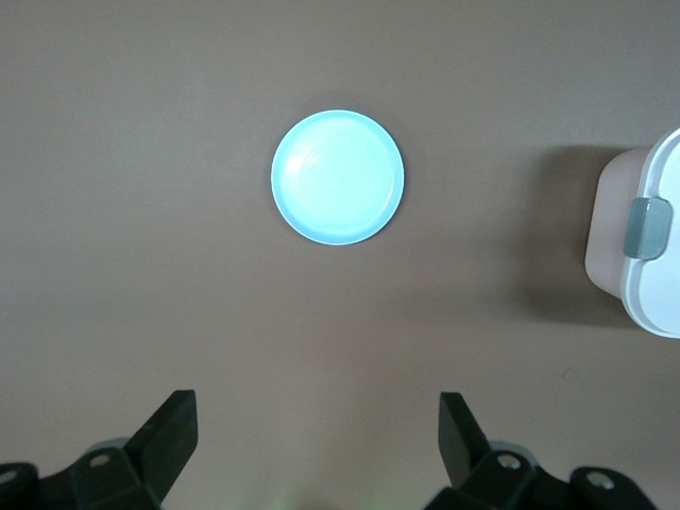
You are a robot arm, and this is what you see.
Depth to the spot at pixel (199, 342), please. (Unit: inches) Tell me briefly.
Depth: 25.3 inches.
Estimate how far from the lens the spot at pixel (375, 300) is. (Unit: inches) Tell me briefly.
24.4 inches.
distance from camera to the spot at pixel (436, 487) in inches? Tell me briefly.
Approximately 26.3 inches.
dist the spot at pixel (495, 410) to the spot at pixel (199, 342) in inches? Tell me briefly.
About 18.7 inches, straight-line.
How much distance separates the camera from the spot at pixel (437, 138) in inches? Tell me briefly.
Roughly 22.7 inches from the viewpoint.
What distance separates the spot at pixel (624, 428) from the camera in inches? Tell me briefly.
Close to 25.0 inches.
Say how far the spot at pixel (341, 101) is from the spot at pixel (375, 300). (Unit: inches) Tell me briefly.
Best guess: 11.4 inches.
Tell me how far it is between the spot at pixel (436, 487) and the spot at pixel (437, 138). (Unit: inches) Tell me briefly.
Just about 21.6 inches.
